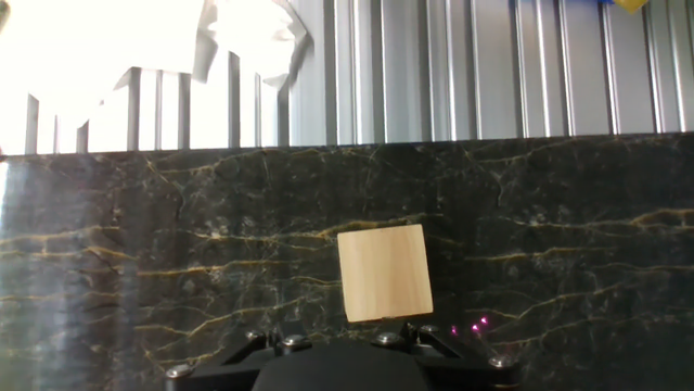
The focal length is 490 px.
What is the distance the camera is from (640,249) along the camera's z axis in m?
0.407

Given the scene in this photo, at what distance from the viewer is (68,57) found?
397 mm

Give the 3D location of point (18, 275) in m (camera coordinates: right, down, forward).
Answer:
(-0.256, 0.065, 0.379)

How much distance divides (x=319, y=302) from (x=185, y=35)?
9.45 inches

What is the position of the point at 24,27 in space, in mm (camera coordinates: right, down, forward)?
(-264, -132, 396)

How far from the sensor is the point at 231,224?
0.393m

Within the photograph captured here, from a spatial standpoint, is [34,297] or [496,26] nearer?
[34,297]

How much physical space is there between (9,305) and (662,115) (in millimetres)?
553

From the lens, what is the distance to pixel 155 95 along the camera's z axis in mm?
403

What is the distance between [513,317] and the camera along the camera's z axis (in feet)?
1.297

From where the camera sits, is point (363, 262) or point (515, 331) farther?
point (515, 331)

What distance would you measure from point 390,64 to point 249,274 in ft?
0.688

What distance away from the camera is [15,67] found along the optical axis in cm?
39.7

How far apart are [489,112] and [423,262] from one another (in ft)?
0.508

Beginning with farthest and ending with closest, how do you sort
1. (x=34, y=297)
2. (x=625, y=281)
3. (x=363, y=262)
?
(x=625, y=281), (x=34, y=297), (x=363, y=262)

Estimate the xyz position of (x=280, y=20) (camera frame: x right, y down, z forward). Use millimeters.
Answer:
(-56, -137, 395)

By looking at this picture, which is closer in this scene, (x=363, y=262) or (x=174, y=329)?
(x=363, y=262)

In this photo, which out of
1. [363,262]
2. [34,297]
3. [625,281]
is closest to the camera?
[363,262]

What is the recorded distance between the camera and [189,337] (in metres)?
0.380

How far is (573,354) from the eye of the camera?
0.394 m

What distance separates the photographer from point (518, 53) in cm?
42.4

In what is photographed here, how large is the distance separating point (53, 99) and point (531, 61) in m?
0.399

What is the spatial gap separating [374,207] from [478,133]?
0.109m
